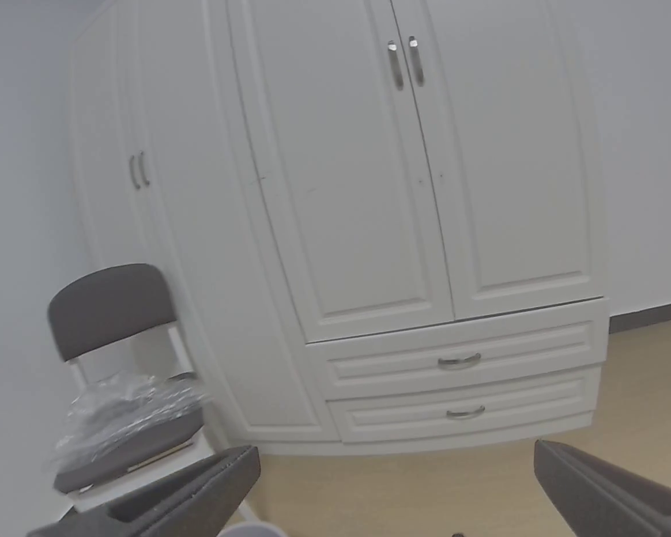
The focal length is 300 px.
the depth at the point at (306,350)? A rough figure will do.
801 millimeters

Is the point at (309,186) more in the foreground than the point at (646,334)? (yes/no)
yes

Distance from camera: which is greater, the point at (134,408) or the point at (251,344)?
the point at (251,344)

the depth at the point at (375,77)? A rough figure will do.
598 millimeters

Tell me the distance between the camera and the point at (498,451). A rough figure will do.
697 millimeters

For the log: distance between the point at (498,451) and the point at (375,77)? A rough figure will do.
1044 millimeters

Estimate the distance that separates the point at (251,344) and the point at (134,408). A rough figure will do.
361 millimeters

